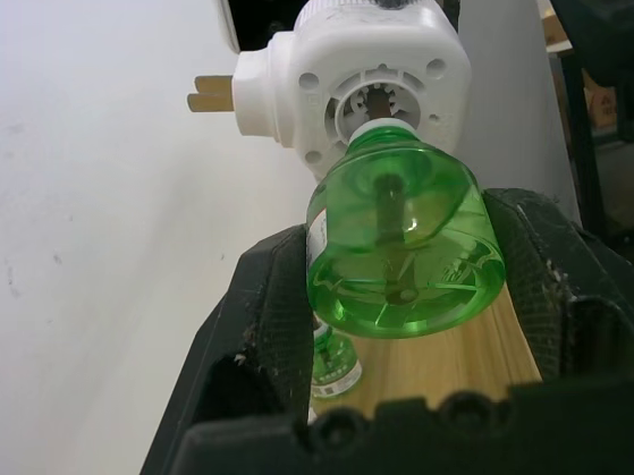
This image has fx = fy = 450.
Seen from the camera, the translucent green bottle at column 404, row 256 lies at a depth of 9 cm.
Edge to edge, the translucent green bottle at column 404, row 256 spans 4 cm.
